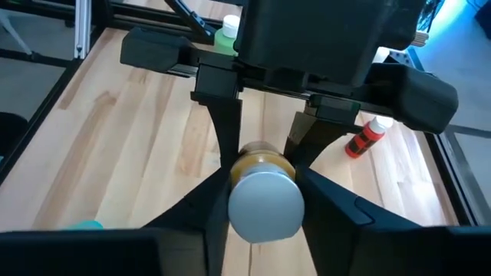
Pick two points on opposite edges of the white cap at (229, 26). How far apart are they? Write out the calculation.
Actual span ≈ 3.3 cm
Edge pixels: (228, 37), (232, 14)
Apparent span = √((232 − 228)² + (37 − 14)²) = 23 px
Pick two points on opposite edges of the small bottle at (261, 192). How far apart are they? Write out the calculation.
Actual span ≈ 2.3 cm
Edge pixels: (232, 192), (300, 192)
Apparent span = 300 − 232 = 68 px
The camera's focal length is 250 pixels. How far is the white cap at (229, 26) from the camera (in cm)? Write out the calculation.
Depth = focal length × actual span / apparent span = 250 × 3.3 / 23 = 35.9 cm
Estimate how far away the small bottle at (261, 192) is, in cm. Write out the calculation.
Depth = focal length × actual span / apparent span = 250 × 2.3 / 68 = 8.5 cm
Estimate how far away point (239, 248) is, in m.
0.354
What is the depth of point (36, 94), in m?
1.397
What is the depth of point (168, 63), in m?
0.133
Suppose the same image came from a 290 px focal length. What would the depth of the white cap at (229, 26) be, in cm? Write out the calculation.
Depth = focal length × actual span / apparent span = 290 × 3.3 / 23 = 41.6 cm
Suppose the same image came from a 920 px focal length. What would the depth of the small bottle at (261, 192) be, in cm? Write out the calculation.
Depth = focal length × actual span / apparent span = 920 × 2.3 / 68 = 31.1 cm
